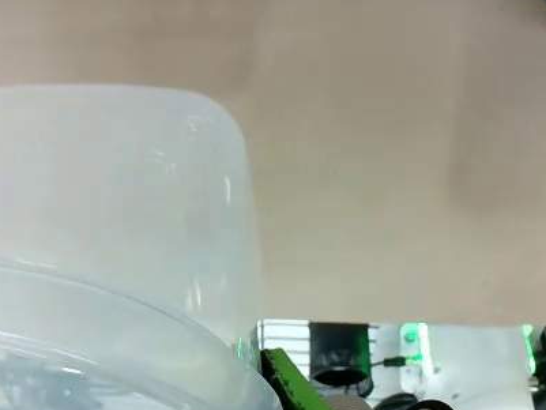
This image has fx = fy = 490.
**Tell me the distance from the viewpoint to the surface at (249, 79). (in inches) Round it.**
11 in.

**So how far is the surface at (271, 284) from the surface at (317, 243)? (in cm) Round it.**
6 cm.

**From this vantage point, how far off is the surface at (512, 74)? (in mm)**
270 mm.

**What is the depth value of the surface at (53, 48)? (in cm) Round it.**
27 cm.

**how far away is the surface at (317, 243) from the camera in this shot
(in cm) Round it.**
36 cm.

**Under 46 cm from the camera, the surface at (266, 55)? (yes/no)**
Yes.

